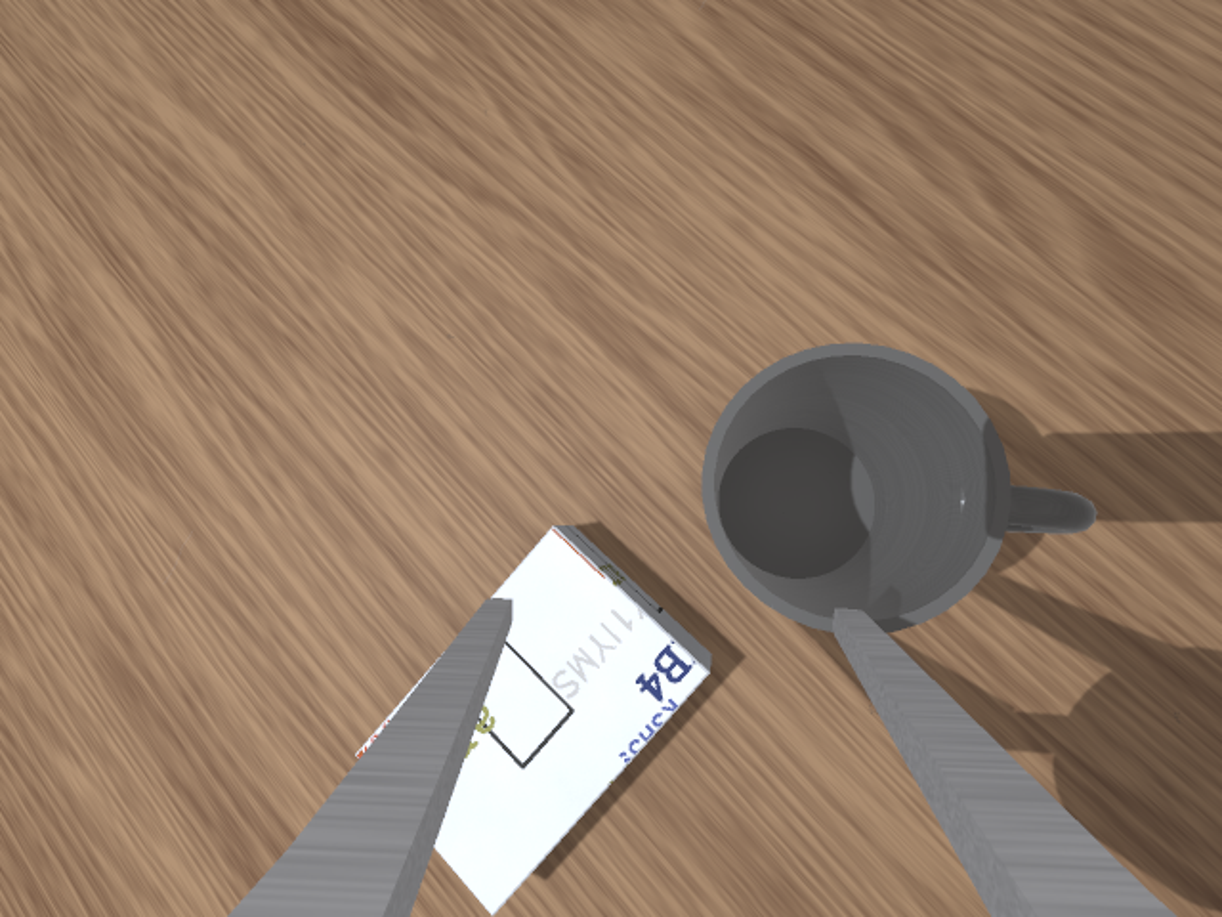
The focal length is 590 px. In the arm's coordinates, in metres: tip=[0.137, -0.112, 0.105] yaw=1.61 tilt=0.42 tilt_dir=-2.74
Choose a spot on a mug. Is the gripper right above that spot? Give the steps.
Mug: pixel (865, 488)
Spot straight below the gripper: (696, 570)
Gap right in the picture ≈ 0.066 m
Gap up in the picture ≈ 0.035 m
Picture right, in the arm's axes = (cos(yaw), sin(yaw)) = (cos(1.61), sin(1.61)) = (-0.039, 0.999)
Picture up, in the arm's axes = (-sin(yaw), cos(yaw)) = (-0.999, -0.039)
Move = gap right × picture right + gap up × picture up = 0.066 × (-0.039, 0.999) + 0.035 × (-0.999, -0.039) = (-0.038, 0.065) m
New position = tip + move = (0.137, -0.112) + (-0.038, 0.065) = (0.099, -0.047) m
Distance to move = √((-0.038)² + 0.065²) = 0.075 m
Lined up (within 0.02 m)? 0.075 ≥ 0.02, so no
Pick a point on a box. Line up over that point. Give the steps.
Box: pixel (560, 709)
Spot straight below the gripper: (696, 570)
Gap right in the picture ≈ -0.049 m
Gap up in the picture ≈ -0.050 m
Picture right, in the arm's axes = (cos(yaw), sin(yaw)) = (cos(1.61), sin(1.61)) = (-0.039, 0.999)
Picture up, in the arm's axes = (-sin(yaw), cos(yaw)) = (-0.999, -0.039)
Move = gap right × picture right + gap up × picture up = -0.049 × (-0.039, 0.999) + (-0.050) × (-0.999, -0.039) = (0.052, -0.047) m
New position = tip + move = (0.137, -0.112) + (0.052, -0.047) = (0.189, -0.159) m
Distance to move = √(0.052² + (-0.047)²) = 0.070 m
Lined up before the move (within 0.02 m)? 0.070 ≥ 0.02, so no
